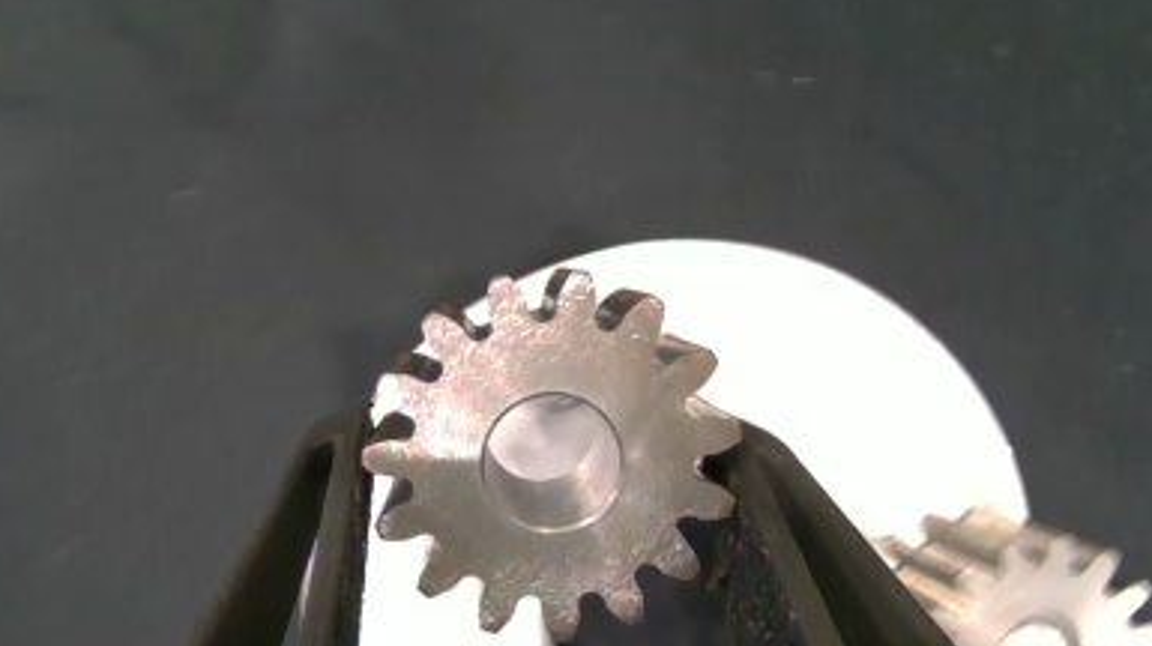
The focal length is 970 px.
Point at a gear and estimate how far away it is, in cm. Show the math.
Pixel: (552, 483)
Opposite edges: (374, 431), (701, 470)
Size in pixels = √((701 − 374)² + (470 − 431)²) = 329 px
Physical size ≈ 3.7 cm
Distance = focal length × physical size / size in pixels = 970 × 3.7 / 329 = 10.9 cm
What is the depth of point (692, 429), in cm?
10.7
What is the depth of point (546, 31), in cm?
17.7
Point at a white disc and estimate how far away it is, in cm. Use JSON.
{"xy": [884, 408], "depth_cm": 18.2}
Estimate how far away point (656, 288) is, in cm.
17.8
